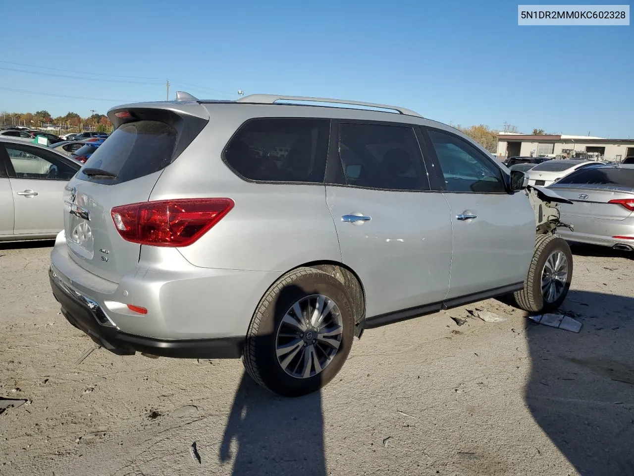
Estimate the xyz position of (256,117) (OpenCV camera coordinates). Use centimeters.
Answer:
(-37, -75, 310)

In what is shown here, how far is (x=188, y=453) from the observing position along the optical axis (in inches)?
103

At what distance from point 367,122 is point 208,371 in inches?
84.1

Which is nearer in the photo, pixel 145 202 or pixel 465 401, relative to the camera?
pixel 145 202

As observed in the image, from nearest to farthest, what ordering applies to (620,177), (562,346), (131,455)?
1. (131,455)
2. (562,346)
3. (620,177)

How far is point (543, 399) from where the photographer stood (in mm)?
3277

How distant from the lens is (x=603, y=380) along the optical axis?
360 centimetres

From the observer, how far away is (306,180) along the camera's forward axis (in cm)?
319

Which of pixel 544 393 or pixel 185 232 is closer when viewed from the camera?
pixel 185 232

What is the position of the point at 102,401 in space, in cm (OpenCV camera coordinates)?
(-133, 101, 309)

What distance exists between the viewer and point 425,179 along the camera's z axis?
3816 mm

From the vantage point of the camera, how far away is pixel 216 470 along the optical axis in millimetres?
2486

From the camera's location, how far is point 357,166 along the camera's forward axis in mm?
3461

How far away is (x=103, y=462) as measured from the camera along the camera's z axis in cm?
251

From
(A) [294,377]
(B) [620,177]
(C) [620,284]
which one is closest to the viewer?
(A) [294,377]

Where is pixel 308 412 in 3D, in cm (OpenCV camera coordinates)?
(-5, 107, 305)

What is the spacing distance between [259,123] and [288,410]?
1779 millimetres

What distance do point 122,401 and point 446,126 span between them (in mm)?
3217

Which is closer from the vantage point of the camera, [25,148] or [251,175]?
[251,175]

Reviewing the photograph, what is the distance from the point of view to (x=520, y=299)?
489 centimetres

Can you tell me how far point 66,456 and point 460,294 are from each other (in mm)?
2964

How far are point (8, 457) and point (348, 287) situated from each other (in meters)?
2.13

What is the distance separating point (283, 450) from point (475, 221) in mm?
2336
